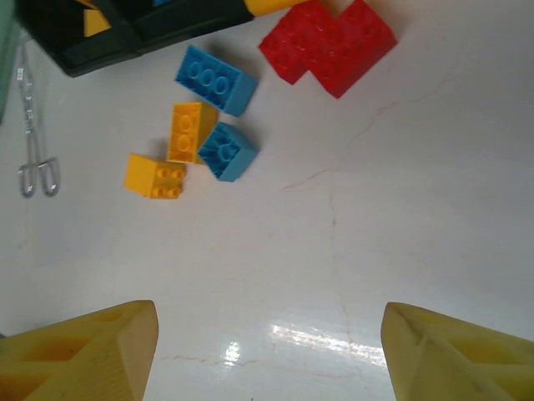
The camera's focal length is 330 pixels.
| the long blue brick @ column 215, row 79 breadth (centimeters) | 3.1 |
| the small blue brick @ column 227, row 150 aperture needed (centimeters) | 3.8 |
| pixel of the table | column 359, row 251 |
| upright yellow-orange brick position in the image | column 190, row 130 |
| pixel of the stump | no stump in this image |
